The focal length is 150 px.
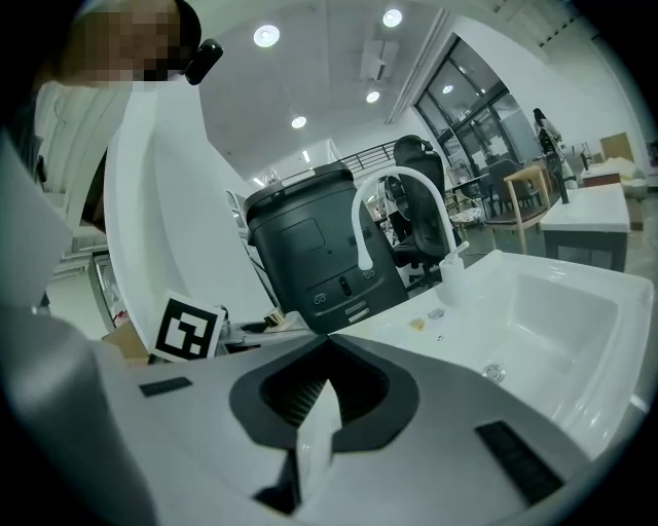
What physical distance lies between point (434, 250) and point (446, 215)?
679 mm

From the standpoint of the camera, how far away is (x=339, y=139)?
5233 mm

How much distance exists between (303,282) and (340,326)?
0.24 metres

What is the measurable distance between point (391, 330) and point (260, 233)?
57.0 centimetres

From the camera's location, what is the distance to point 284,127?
4161 mm

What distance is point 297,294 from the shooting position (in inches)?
24.05

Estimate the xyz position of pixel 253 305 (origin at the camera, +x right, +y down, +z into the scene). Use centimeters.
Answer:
(-19.2, 11.7, 36.4)

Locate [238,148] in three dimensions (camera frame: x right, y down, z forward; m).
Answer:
(-3.018, -3.706, 4.060)

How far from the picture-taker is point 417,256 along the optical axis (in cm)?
91.2

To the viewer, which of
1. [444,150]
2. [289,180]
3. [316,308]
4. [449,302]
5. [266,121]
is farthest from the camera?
[444,150]

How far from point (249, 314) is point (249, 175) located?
21.214ft

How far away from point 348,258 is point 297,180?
0.35 metres

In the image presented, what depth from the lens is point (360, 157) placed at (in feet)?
18.05

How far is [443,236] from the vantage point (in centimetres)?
84.5

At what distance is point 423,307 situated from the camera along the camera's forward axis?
36.2 cm

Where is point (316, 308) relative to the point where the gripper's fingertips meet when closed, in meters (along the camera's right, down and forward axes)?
(-0.045, 0.146, 0.507)

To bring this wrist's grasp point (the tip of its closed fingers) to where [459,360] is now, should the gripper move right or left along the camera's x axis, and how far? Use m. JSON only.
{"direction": "right", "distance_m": 0.247}

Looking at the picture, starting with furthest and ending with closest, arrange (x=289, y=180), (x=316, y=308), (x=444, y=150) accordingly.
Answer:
(x=444, y=150), (x=316, y=308), (x=289, y=180)

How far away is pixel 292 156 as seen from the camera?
16.926 feet

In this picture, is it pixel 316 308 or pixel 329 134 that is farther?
pixel 329 134

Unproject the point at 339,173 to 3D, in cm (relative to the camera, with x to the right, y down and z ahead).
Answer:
(4.4, -35.8, 59.0)

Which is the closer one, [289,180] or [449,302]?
[449,302]

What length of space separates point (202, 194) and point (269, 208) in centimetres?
27.7

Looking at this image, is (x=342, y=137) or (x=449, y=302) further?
(x=342, y=137)

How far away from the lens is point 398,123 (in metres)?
5.12

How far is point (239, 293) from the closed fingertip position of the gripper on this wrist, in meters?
0.31

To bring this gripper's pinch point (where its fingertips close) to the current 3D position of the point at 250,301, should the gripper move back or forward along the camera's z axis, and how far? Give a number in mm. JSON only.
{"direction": "forward", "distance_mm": 254}
